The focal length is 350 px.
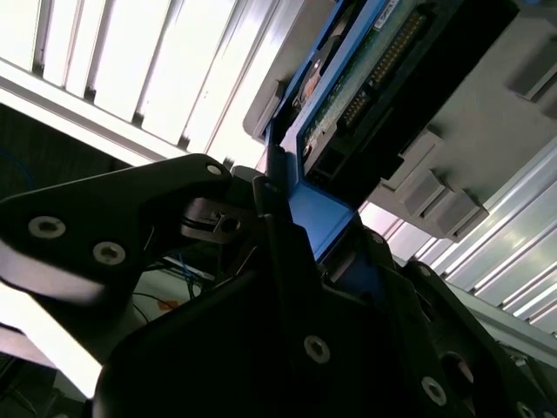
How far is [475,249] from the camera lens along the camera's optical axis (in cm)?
32.1

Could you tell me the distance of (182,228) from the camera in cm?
10.8

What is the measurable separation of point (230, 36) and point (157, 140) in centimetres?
10.3

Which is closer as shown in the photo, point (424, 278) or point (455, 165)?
point (424, 278)

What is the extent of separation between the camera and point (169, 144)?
0.286 m

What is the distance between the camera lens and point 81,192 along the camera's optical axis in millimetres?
81

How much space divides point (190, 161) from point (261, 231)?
3.6 cm

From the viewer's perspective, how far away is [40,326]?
6.8cm

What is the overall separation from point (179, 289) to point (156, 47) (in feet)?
3.996

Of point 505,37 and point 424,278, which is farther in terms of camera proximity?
point 505,37

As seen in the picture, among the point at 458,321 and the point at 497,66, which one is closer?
the point at 458,321

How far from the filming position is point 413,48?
98 mm

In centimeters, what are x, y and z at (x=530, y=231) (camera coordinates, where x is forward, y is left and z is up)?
(30.6, -22.7, -2.1)

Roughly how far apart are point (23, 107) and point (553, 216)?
0.453 meters

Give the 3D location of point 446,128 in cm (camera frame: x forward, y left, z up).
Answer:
(25.5, -12.6, 5.9)

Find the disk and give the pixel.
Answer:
(365,69)

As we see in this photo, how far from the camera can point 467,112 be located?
0.815 ft

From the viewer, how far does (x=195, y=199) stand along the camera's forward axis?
10.5cm
